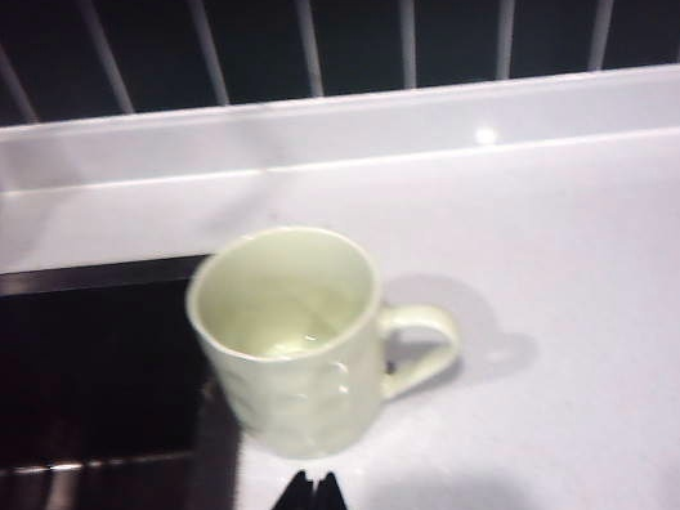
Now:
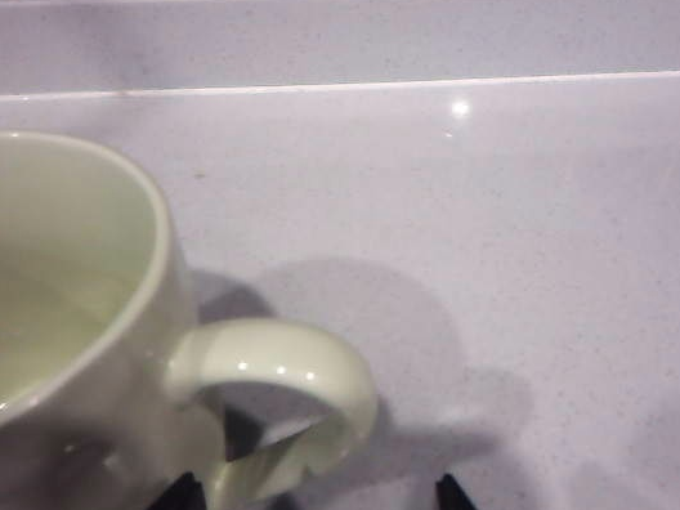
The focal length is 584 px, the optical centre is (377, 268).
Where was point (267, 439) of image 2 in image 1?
[399, 367]
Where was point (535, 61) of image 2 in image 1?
[537, 132]
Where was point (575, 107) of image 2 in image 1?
[565, 163]
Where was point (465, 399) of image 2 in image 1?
[500, 349]
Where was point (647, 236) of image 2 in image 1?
[607, 252]
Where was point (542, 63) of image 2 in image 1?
[543, 133]
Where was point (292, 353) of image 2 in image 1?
[429, 319]
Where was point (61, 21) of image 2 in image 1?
[230, 129]
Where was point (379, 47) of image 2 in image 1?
[431, 130]
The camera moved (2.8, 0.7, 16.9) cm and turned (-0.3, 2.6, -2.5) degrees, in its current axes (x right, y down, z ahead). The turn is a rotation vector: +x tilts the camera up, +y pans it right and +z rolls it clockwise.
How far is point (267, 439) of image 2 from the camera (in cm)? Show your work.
Same point in image 1: (399, 367)
Lens distortion: small
With the camera's turn undone = (399, 367) rotated by (0.3, -2.6, 2.5) degrees = (368, 364)
Parallax in x = 368 - 267 = 101 px
Pixels from centre = 368 - 377 = -9 px
Depth = (focal length × move right - pixels from centre × move ahead) / parallax = (584 × 2.8 - (-9) × 16.9) / 101 = (1635.2 - (-152.1)) / 101 = 1787.3 / 101 = 17.7 cm
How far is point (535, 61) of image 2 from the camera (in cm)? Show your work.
Same point in image 1: (537, 132)
Lens distortion: small
With the camera's turn undone = (537, 132) rotated by (0.3, -2.6, 2.5) degrees = (515, 137)
Parallax in y = 137 - 61 = 76 px
Pixels from centre = 137 - 268 = -131 px
Depth = (focal length × move down - pixels from centre × move ahead) / parallax = (584 × 0.7 - (-131) × 16.9) / 76 = (408.8 - (-2213.9)) / 76 = 2622.7 / 76 = 34.5 cm
